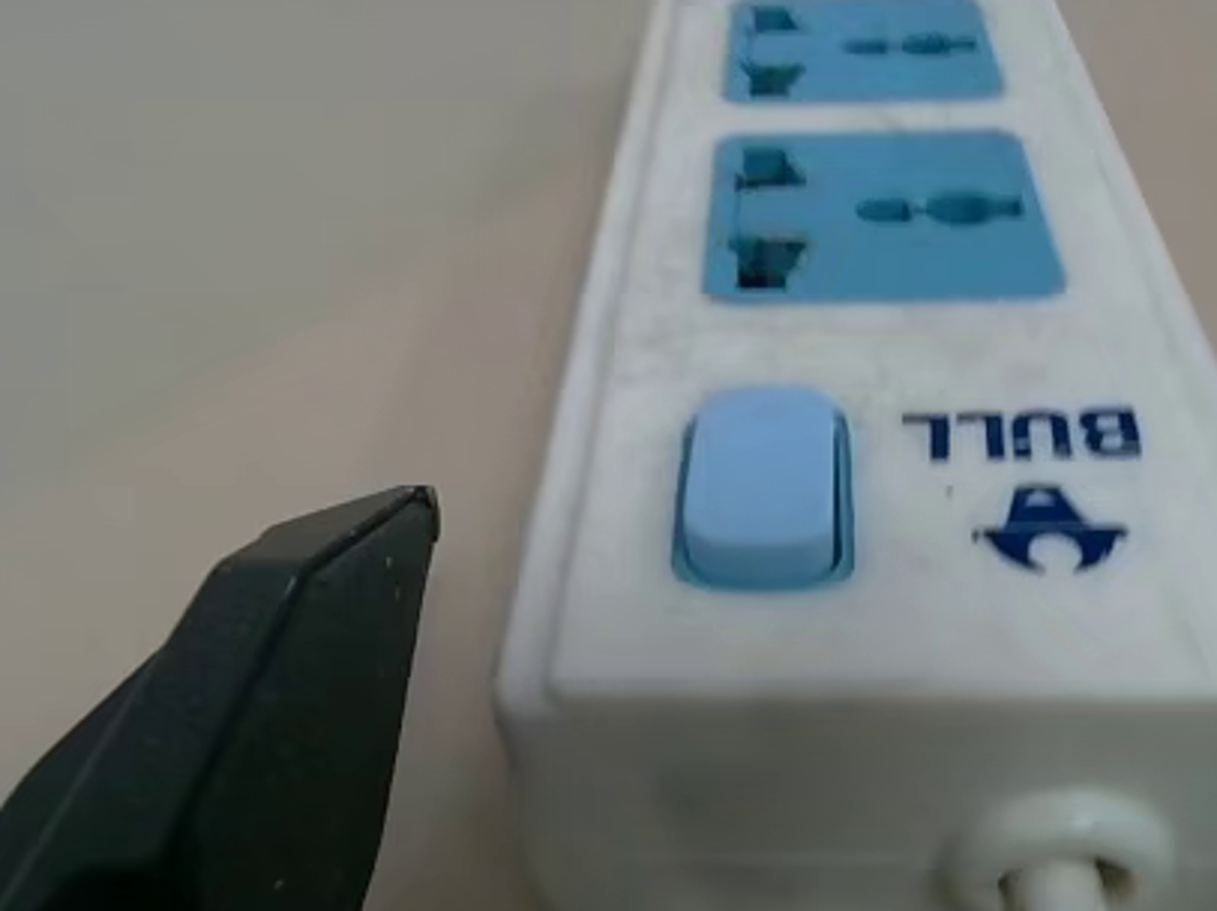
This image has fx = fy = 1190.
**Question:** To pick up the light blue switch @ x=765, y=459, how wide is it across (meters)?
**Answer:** For the light blue switch @ x=765, y=459, the width is 0.011 meters.

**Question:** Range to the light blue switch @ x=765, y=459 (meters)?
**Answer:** The light blue switch @ x=765, y=459 sits 0.084 meters from the camera.

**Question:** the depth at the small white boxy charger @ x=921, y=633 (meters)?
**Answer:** From where the picture was taken, the small white boxy charger @ x=921, y=633 is about 0.075 meters away.

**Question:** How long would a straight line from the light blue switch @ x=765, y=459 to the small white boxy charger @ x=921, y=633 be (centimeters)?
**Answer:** The distance from the light blue switch @ x=765, y=459 to the small white boxy charger @ x=921, y=633 is 1.7 centimeters.

